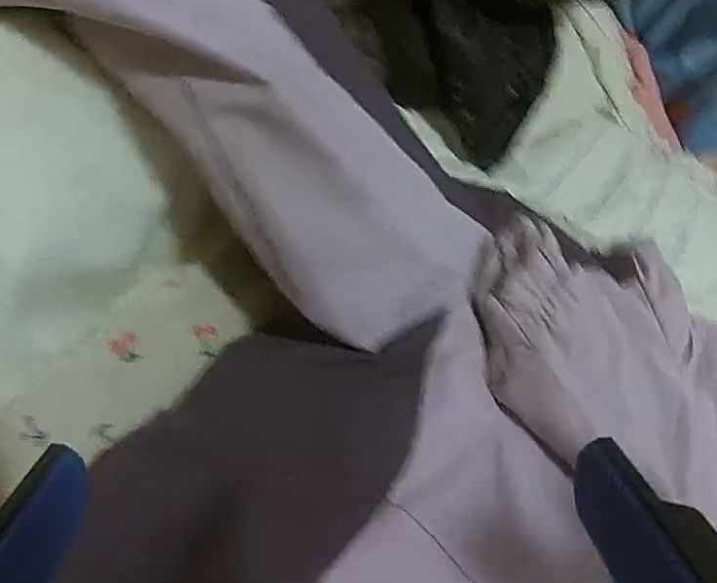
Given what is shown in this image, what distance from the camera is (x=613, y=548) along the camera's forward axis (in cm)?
9.3

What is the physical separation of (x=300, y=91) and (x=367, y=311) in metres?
0.111

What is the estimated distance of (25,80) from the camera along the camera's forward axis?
210 millimetres

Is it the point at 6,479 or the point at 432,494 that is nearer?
the point at 6,479

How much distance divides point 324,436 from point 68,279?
0.130 meters

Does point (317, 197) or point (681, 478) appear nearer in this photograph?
point (317, 197)

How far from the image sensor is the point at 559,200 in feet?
2.052

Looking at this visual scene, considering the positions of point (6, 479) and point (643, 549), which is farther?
point (6, 479)

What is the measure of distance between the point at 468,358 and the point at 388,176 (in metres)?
0.114

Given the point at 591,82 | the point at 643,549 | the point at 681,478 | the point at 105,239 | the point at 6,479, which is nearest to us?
the point at 643,549

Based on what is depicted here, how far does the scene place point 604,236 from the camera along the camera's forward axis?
620 mm

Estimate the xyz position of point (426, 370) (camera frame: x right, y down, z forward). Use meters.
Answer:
(0.036, 0.041, 0.314)

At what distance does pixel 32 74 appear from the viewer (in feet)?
0.695

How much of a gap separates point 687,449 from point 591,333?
0.440 feet

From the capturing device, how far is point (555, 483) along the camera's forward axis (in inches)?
12.38

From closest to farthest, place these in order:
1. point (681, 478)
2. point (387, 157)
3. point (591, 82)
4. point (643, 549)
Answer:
point (643, 549), point (387, 157), point (681, 478), point (591, 82)

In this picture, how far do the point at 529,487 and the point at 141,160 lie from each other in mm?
255

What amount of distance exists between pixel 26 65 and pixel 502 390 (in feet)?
0.974

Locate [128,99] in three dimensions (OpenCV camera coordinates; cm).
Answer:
(-10.2, -8.6, 24.5)

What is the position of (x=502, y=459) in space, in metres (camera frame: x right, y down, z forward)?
(0.078, 0.090, 0.308)

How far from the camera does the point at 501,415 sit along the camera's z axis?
0.330 m

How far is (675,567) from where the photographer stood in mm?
73

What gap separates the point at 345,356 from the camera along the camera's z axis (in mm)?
300
